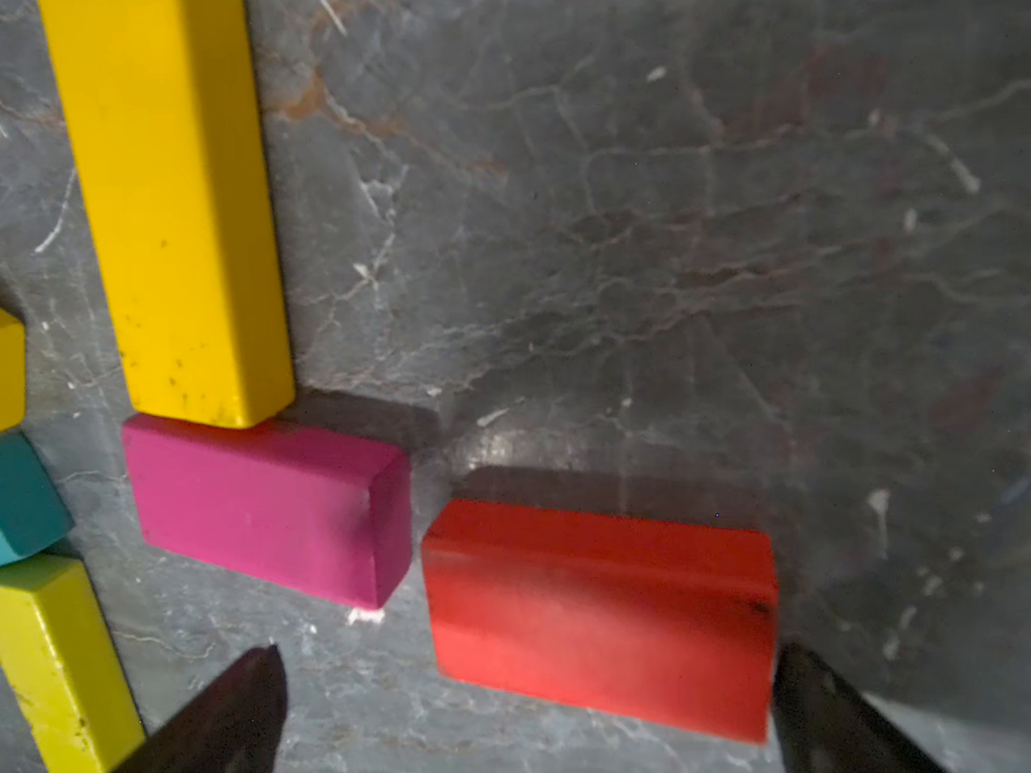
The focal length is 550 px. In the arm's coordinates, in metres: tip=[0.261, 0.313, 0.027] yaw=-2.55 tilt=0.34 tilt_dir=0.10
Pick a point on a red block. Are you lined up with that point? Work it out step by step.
Red block: at (599, 614)
Going straight down, the gripper lands at: (550, 667)
Offset right in the image ≈ 0.008 m
Offset up in the image ≈ 0.012 m
Image right, in the arm's axes = (cos(yaw), sin(yaw)) = (cos(-2.55), sin(-2.55)) = (-0.830, -0.558)
Image up, in the arm's axes = (-sin(yaw), cos(yaw)) = (0.558, -0.830)
Move = offset right * image right + offset up * image up = 0.008 * (-0.830, -0.558) + 0.012 * (0.558, -0.830) = (0.000, -0.014) m
Goal = tip + move = (0.261, 0.313) + (0.000, -0.014) = (0.261, 0.299) m
Length of the move = sqrt(0.000^2 + (-0.014)^2) = 0.014 m
Lined up (within 0.02 m)? 0.014 < 0.02, so yes
